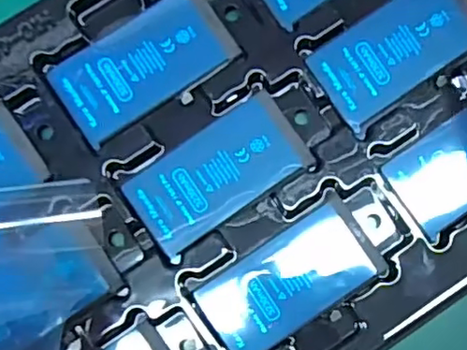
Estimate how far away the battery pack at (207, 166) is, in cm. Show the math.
Endpoints: (143, 224), (288, 122)
True size ≈ 8.5 cm
Apparent size = √((288 − 143)² + (224 − 122)²) = 177 px
Focal length ≈ 620 px
Distance = focal length × true size / apparent size = 620 × 8.5 / 177 = 29.8 cm
